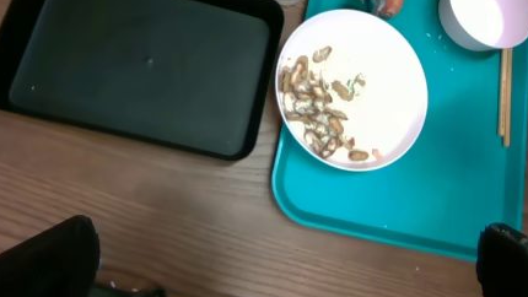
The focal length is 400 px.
Prompt: Answer left or right: which side of the black tray at (134, 48) is the hand on in the photo?
Response: Right

Prompt: The white bowl at (375, 53) stays put; if you carried the black tray at (134, 48) there, would you move it right or left across the image?
Response: Right

